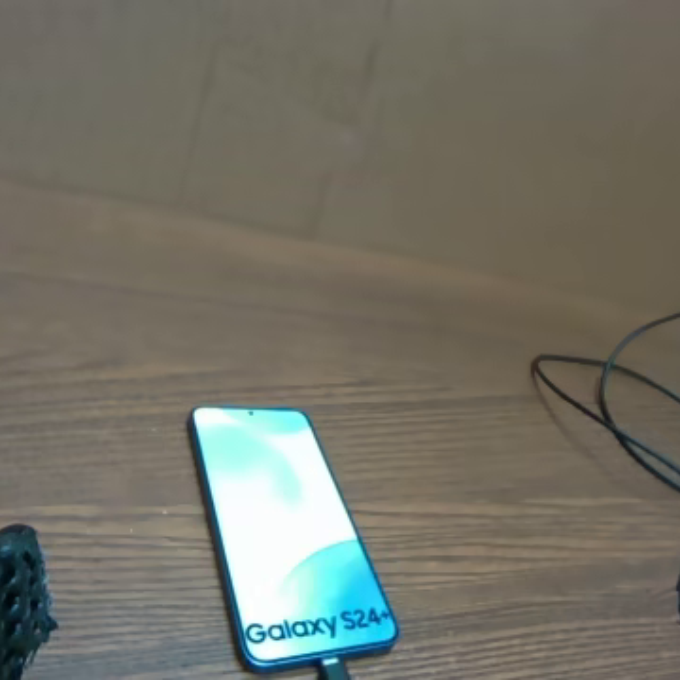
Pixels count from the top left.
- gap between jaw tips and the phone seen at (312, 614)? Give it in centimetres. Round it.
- approx. 20cm
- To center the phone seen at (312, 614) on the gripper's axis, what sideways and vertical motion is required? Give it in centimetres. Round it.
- left 1cm; down 16cm
